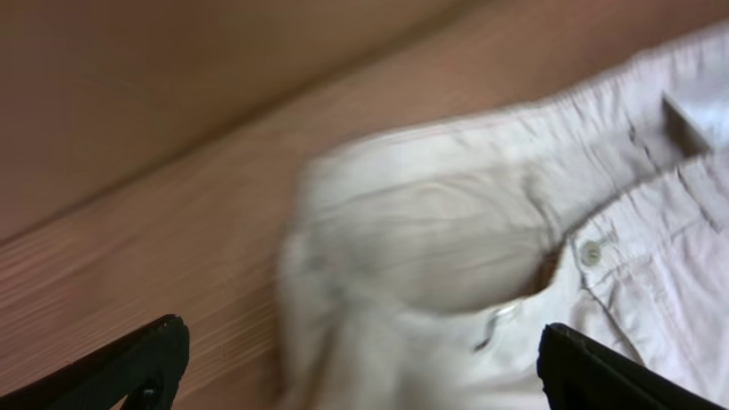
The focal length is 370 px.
### Q: distance between pixel (363, 327) and pixel (711, 303)? (Unit: cm)
Looks like 24.4 cm.

### Find the depth of pixel (24, 292). (Unit: cm)
Approximately 28.4 cm.

### How far are pixel (390, 47) and pixel (24, 292) from each other? (Unit: cm)
Estimated: 34.7 cm.

### In three-dimensional space, how far apart are pixel (542, 244) and pixel (55, 138)? (Unit: cm)
approx 35.3 cm

### Quick one: depth of pixel (165, 87)? (Unit: cm)
Pixel (165, 87) sits about 25.8 cm away.

### What's the camera's distance to pixel (363, 327)? (Unit: cm)
26.5 cm.

